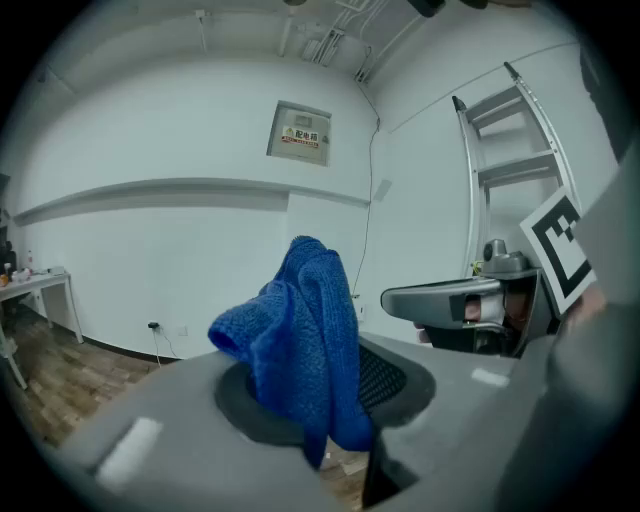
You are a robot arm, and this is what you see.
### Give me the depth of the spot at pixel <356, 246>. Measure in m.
Approx. 1.243 m

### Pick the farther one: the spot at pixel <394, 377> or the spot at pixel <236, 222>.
The spot at pixel <236, 222>

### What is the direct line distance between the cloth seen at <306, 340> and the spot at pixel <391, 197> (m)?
Approx. 1.307 m

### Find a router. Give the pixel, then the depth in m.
Router not visible

